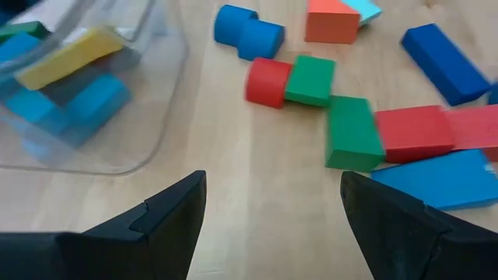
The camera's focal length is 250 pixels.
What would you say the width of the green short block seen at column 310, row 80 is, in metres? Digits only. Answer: 0.029
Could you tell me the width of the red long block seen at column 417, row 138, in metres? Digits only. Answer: 0.039
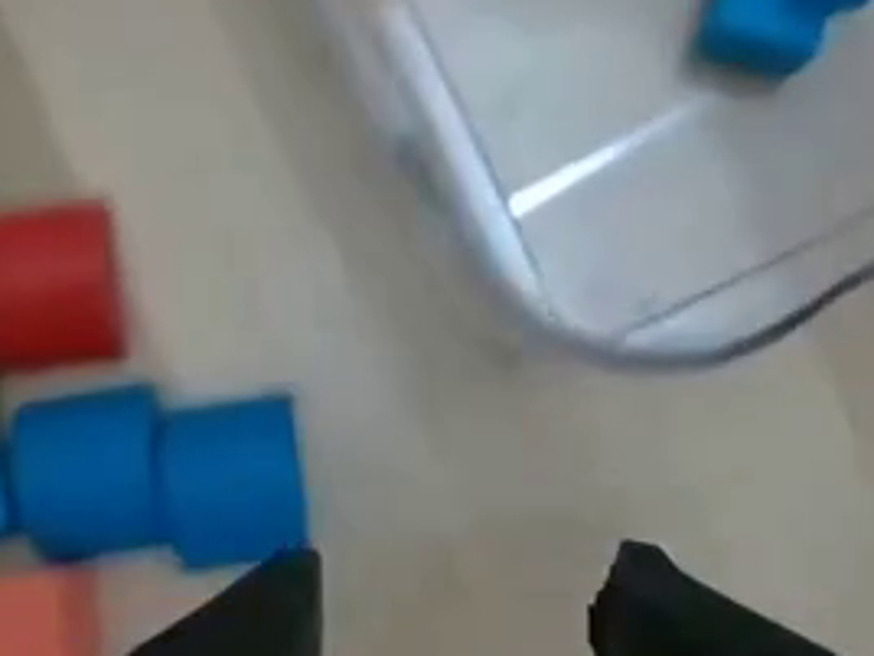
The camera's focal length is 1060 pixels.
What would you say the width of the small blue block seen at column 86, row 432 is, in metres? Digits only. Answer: 0.031
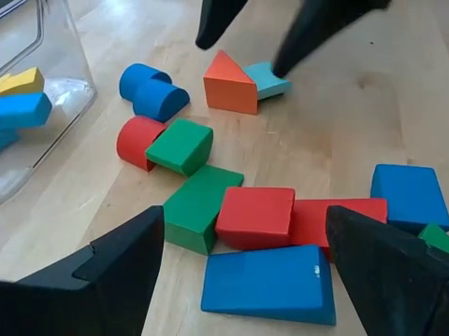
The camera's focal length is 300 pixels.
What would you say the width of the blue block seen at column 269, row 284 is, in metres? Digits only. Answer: 0.030
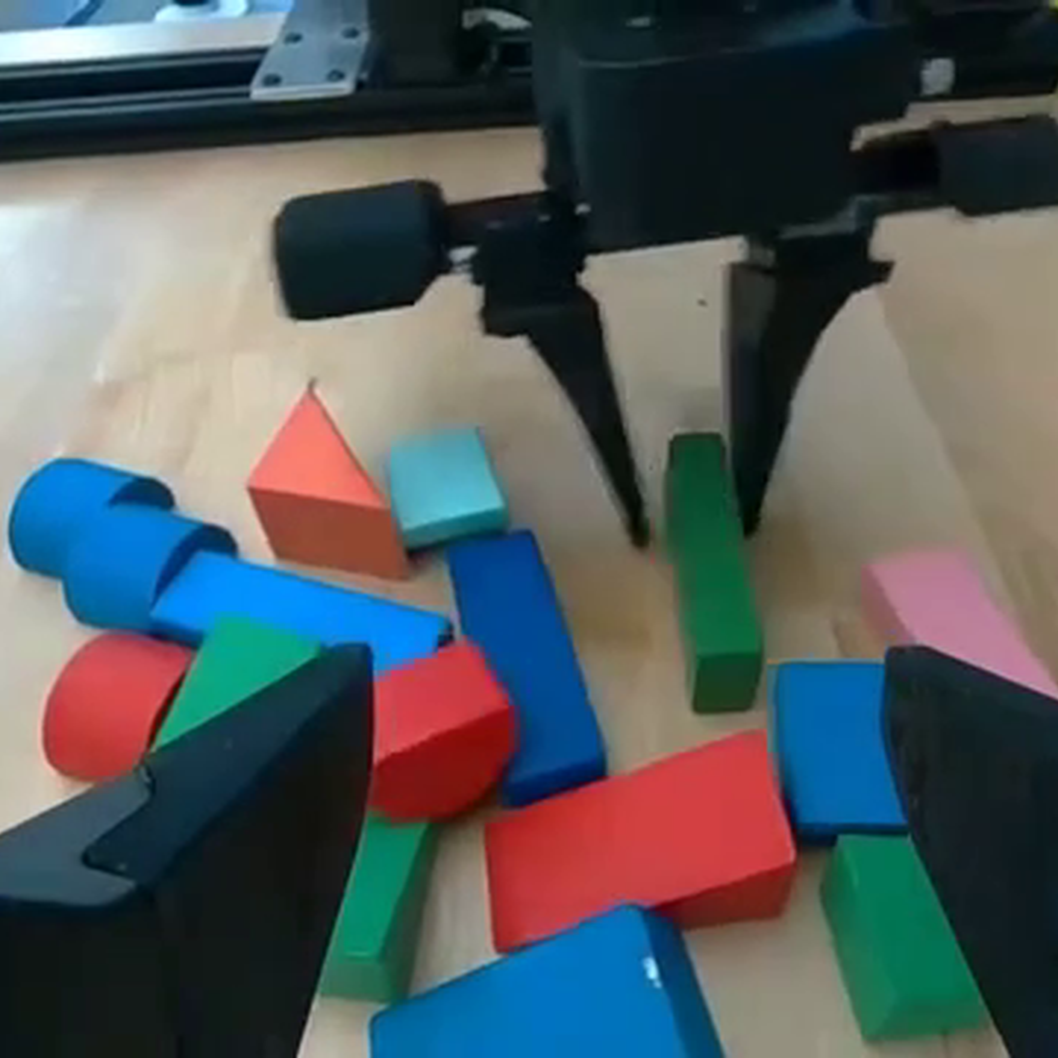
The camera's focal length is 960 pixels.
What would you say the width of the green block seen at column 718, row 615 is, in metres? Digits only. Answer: 0.018
